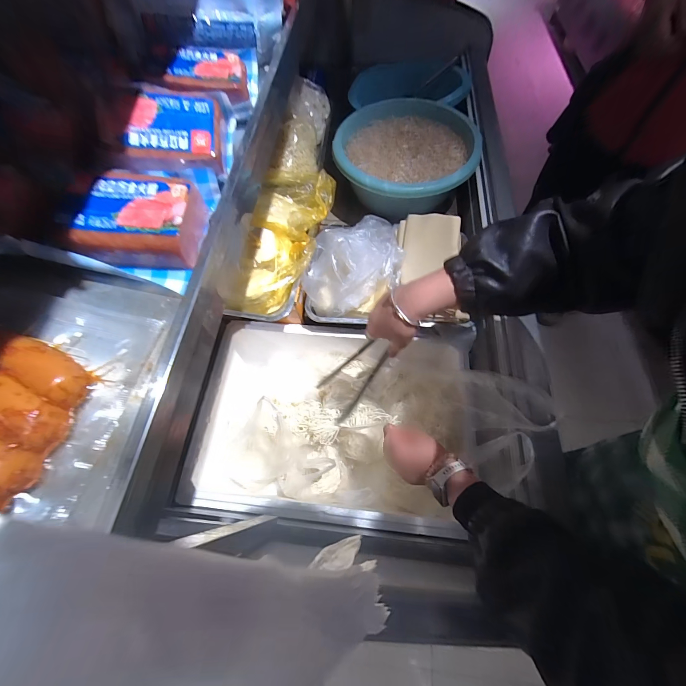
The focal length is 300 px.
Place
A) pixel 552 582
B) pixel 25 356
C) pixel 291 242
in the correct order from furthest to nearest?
pixel 291 242 > pixel 552 582 > pixel 25 356

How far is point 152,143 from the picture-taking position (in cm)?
26.3

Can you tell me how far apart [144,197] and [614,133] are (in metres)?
1.047

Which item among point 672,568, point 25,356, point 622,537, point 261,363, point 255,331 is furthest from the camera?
point 261,363

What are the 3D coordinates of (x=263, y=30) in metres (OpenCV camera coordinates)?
(-0.096, -0.379, 0.369)

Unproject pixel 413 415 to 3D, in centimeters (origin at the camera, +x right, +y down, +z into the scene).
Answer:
(15.5, 15.8, 66.6)

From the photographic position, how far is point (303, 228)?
27.54 inches

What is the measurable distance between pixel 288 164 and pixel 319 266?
0.992 feet

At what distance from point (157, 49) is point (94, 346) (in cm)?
33.5

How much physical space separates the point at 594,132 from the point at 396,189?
21.02 inches

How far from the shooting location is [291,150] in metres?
0.765

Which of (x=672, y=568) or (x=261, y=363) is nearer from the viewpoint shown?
(x=672, y=568)

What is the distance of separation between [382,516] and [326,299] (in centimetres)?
44.5

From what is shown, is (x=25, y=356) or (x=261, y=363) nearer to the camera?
(x=25, y=356)

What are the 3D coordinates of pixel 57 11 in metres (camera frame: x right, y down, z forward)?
(-0.270, -0.313, 0.287)

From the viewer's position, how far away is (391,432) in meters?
0.535

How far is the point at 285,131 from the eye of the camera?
761 mm

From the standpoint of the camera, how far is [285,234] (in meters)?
0.680

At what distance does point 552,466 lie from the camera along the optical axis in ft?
2.211

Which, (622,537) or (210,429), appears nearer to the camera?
(622,537)

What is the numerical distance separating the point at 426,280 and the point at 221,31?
376mm

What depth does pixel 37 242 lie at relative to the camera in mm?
221

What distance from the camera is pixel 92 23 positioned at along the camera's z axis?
31.0 centimetres
